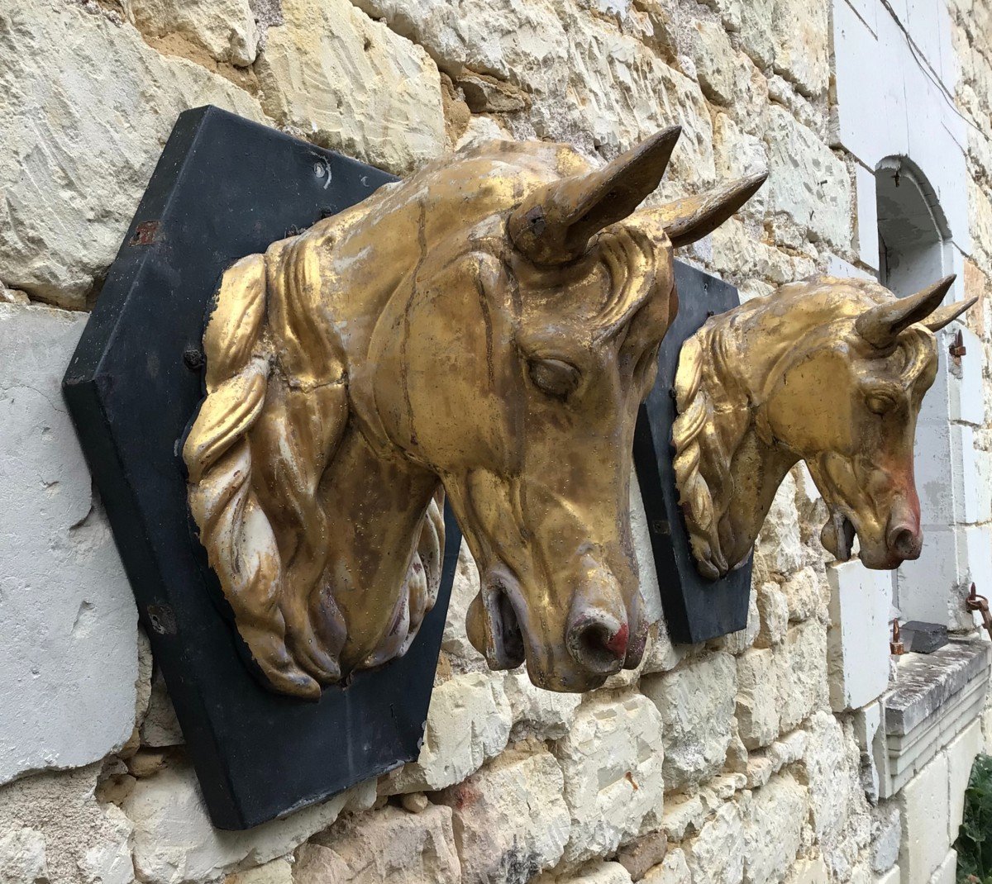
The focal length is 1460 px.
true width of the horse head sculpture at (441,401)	0.41 m.
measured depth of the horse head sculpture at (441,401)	1.24 m.
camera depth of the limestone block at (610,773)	1.92 m.
